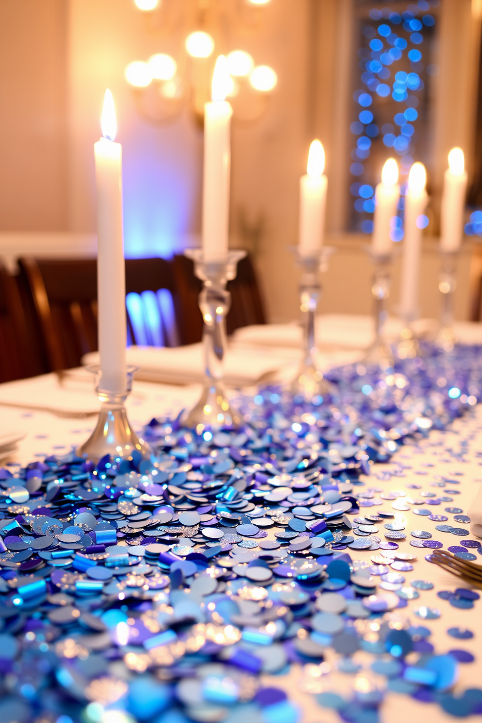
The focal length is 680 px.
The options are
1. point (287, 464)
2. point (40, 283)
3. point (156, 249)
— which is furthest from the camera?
point (156, 249)

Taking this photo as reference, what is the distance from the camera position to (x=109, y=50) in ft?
10.8

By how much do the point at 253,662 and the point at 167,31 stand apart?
295cm

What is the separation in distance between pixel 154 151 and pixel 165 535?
3.54m

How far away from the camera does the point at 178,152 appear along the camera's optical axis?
3996 mm

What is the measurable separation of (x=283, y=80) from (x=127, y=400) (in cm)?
385

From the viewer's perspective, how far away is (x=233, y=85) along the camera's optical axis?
318cm

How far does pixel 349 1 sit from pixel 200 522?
4586 millimetres

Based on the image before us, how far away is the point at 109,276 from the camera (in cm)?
70

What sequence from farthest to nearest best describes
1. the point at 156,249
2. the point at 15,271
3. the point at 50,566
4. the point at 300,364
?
the point at 156,249 → the point at 15,271 → the point at 300,364 → the point at 50,566

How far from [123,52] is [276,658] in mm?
3511

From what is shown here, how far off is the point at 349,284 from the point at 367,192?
78cm

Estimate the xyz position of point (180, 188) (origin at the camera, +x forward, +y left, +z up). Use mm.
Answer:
(4066, 362, 1033)

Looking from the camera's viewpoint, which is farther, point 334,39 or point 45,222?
point 334,39

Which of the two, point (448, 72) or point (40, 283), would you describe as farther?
point (448, 72)

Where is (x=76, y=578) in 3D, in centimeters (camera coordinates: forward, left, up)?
(47, 11, -15)

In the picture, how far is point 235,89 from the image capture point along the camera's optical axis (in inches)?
125

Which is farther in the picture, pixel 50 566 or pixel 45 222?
pixel 45 222

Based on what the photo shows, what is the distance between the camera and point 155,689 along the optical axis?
336mm

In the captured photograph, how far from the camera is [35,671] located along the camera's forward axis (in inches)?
14.0

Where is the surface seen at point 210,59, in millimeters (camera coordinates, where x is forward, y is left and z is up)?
(3488, 156, 1551)

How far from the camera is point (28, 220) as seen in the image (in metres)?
3.03

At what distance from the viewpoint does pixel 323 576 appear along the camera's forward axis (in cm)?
49
